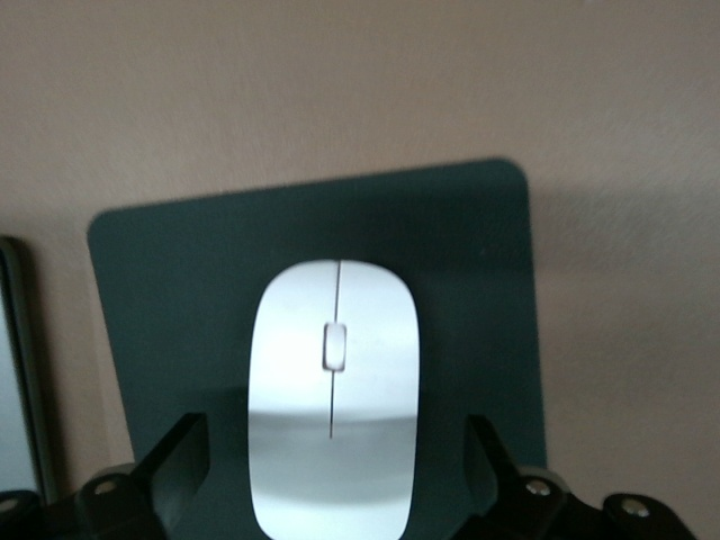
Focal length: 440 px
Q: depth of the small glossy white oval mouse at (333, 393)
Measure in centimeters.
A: 14.8 cm
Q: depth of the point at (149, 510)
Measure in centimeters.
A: 9.1 cm
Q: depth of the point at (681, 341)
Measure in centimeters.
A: 16.3 cm
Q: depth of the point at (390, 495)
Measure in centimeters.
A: 15.5 cm
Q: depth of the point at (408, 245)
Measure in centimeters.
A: 15.9 cm
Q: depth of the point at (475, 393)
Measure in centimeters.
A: 16.7 cm
